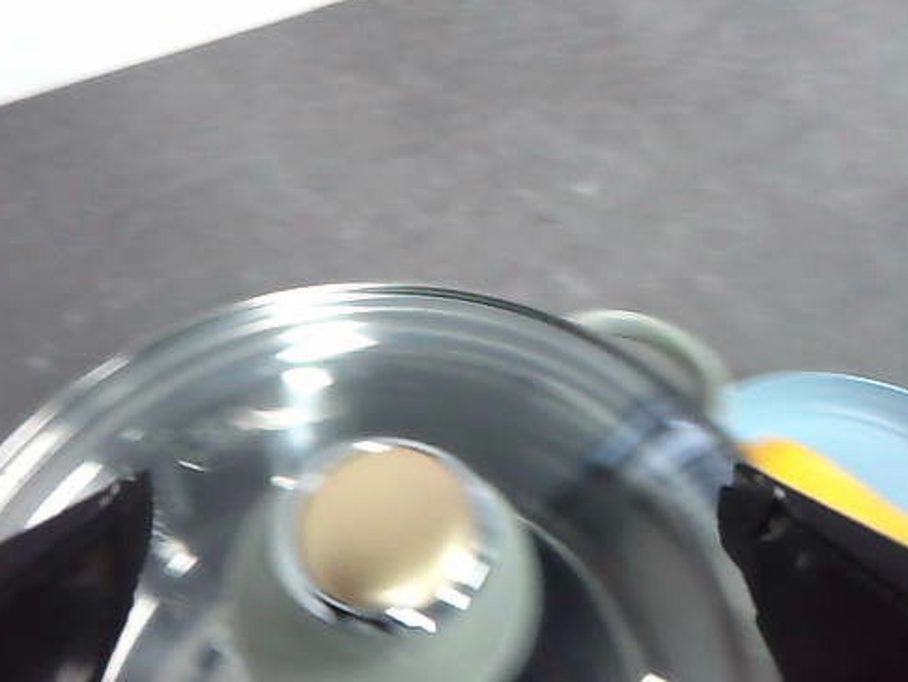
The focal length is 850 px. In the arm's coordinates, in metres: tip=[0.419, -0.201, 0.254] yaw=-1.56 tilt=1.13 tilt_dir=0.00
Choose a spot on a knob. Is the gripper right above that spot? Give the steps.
Knob: pixel (387, 527)
Going straight down, the gripper lands at: (434, 658)
Offset right in the picture ≈ -0.011 m
Offset up in the picture ≈ 0.019 m
Picture right, in the arm's axes = (cos(yaw), sin(yaw)) = (cos(-1.56), sin(-1.56)) = (0.011, -1.000)
Picture up, in the arm's axes = (-sin(yaw), cos(yaw)) = (1.000, 0.011)
Move = offset right × picture right + offset up × picture up = -0.011 × (0.011, -1.000) + 0.019 × (1.000, 0.011) = (0.019, 0.011) m
Target = tip + move = (0.419, -0.201) + (0.019, 0.011) = (0.438, -0.190) m
Distance to move = √(0.019² + 0.011²) = 0.022 m
Lined up (within 0.02 m)? 0.022 ≥ 0.02, so no
